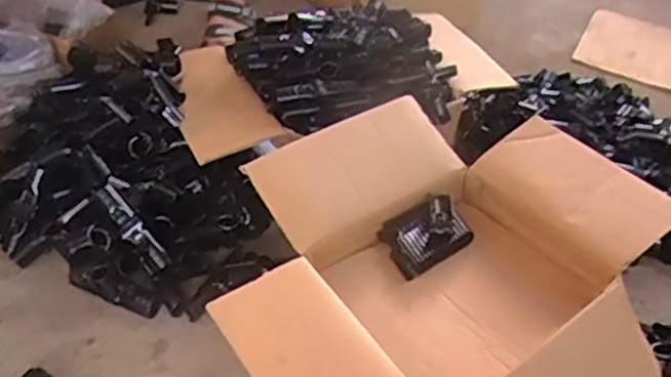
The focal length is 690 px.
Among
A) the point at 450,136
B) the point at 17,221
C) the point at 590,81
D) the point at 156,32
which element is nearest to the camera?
the point at 17,221

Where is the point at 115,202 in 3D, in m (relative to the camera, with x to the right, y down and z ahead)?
(-0.294, 0.019, 0.921)

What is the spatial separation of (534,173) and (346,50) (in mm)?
347

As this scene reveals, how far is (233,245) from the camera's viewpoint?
99.4 cm

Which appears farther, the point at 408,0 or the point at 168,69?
the point at 408,0

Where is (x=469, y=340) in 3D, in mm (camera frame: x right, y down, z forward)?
(160, 182, 823)

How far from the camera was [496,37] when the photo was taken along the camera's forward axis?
1.591 metres

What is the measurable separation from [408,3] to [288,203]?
34.64 inches

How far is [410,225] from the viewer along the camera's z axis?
929mm

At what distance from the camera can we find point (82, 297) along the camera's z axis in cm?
91.9

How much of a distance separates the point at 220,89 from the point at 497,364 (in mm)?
611

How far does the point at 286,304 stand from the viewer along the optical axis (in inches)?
30.15

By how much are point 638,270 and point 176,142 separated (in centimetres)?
73.2

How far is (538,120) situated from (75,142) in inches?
26.76

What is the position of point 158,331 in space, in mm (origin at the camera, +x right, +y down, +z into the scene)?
(-231, 187, 899)

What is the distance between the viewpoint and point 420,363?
78.8 cm

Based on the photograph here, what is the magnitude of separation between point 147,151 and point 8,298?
10.98 inches

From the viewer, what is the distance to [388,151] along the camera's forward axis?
973 millimetres

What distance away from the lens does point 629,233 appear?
855mm

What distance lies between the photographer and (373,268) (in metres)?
0.894

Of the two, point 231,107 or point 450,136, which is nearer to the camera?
point 231,107

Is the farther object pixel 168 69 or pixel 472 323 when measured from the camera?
pixel 168 69

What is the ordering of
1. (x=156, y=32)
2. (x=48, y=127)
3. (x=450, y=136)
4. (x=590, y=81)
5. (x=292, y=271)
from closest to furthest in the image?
(x=292, y=271) → (x=48, y=127) → (x=450, y=136) → (x=590, y=81) → (x=156, y=32)
